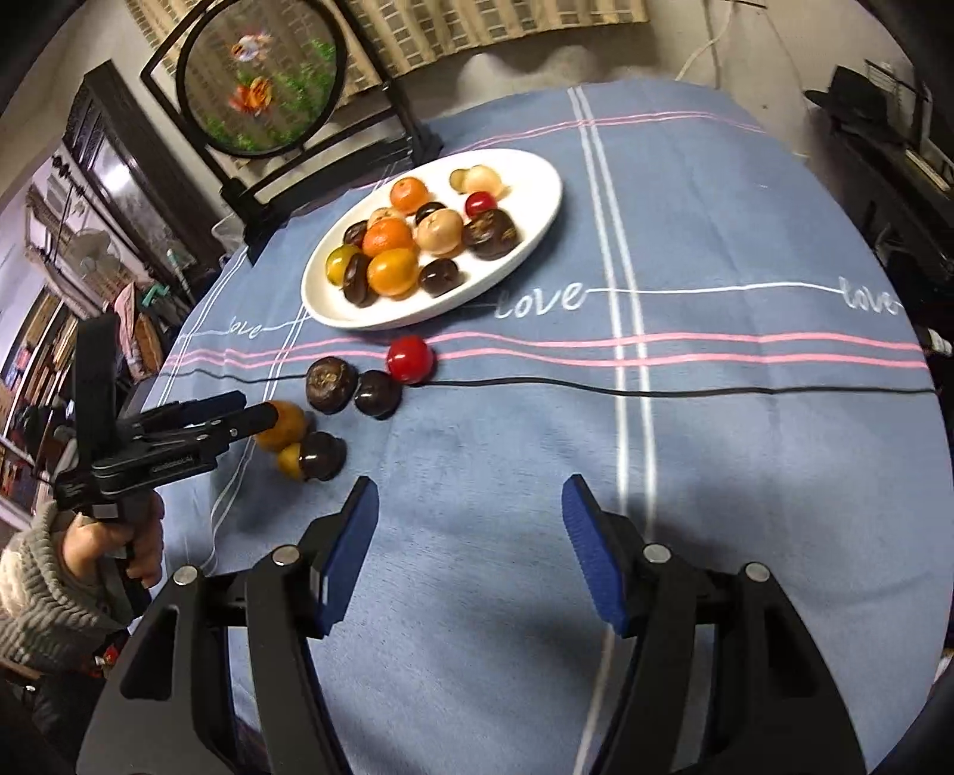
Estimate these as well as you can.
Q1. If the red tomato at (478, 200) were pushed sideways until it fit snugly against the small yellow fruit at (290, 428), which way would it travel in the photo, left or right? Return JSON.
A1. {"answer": "left"}

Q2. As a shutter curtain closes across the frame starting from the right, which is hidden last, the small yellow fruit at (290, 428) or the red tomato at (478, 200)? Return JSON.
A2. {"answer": "the small yellow fruit"}

